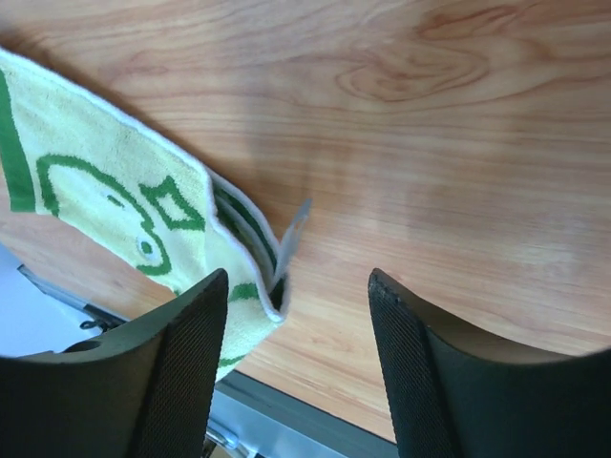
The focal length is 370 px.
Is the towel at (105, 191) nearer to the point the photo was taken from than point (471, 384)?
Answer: No.
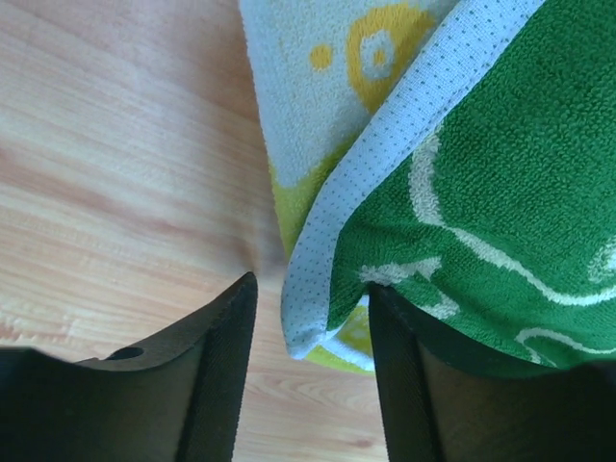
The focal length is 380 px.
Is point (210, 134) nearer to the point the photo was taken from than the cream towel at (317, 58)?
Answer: No.
